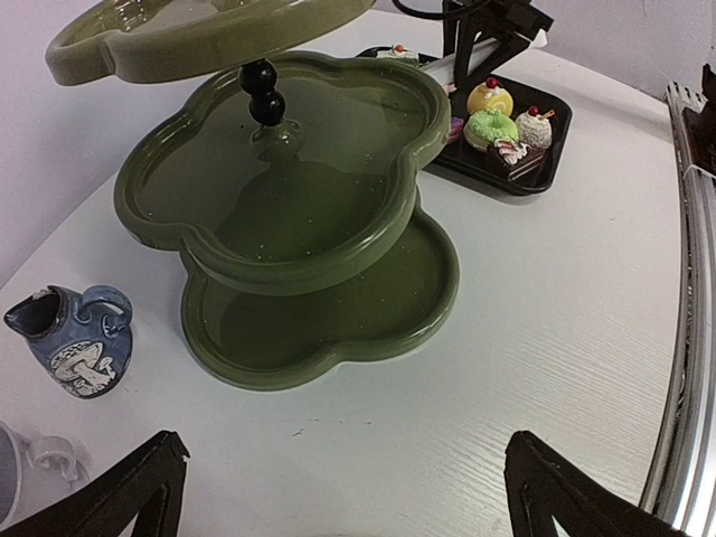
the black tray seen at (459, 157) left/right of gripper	Right.
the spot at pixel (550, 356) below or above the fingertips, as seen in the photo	Above.
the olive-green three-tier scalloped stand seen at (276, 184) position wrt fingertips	Left 4.3 centimeters; up 3.4 centimeters; forward 16.4 centimeters.
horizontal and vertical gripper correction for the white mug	Left 21.4 centimeters; down 13.7 centimeters.
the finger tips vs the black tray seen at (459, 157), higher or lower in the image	Lower.
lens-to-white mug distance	19.2 centimeters.
